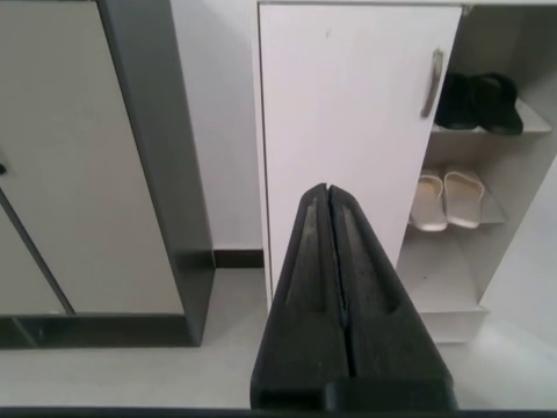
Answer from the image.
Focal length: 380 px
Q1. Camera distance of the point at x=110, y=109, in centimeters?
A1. 50.3 cm

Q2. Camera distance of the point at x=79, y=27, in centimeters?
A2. 44.3 cm

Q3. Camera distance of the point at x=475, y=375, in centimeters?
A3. 77.3 cm

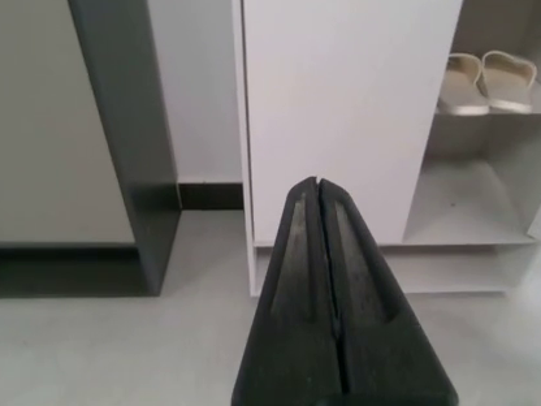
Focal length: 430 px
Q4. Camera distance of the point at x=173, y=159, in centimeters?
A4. 83.6 cm

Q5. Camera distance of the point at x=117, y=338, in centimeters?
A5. 65.8 cm

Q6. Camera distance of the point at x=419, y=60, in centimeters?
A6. 45.7 cm

